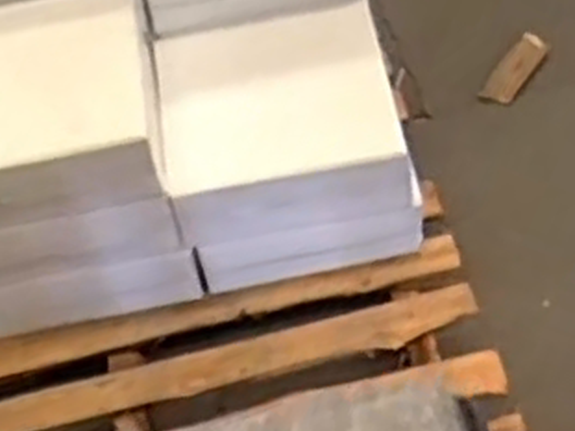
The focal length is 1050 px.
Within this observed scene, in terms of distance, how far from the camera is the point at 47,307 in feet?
4.861

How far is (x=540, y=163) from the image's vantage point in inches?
77.91

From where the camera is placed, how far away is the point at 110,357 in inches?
58.99

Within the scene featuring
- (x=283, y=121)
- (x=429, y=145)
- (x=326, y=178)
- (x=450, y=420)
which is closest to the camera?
(x=450, y=420)

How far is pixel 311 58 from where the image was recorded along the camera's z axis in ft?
5.441

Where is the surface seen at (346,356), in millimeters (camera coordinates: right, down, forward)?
(83, 197, 1458)

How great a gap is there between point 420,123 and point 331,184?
0.523 metres

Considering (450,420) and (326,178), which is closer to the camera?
(450,420)

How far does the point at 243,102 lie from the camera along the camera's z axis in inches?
60.15

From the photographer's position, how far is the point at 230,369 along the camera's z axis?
1.443 m

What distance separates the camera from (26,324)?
150.0 centimetres

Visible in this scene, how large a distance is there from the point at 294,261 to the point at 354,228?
9.7 centimetres

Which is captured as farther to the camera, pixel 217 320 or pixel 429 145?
pixel 429 145

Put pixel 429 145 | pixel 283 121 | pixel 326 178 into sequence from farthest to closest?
pixel 429 145 > pixel 283 121 > pixel 326 178

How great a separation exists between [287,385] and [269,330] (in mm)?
105

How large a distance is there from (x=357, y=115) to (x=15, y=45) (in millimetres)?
498

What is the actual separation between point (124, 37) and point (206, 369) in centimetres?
48.7

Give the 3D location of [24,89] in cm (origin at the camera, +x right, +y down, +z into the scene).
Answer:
(-37.7, -18.0, 154.7)

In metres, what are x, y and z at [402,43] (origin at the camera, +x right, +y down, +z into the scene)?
(0.228, -0.340, 2.084)

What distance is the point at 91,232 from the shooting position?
1394mm

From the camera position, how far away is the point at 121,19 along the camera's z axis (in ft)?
4.976

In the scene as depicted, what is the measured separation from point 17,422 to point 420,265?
1.964 feet

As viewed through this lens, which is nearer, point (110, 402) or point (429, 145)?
point (110, 402)
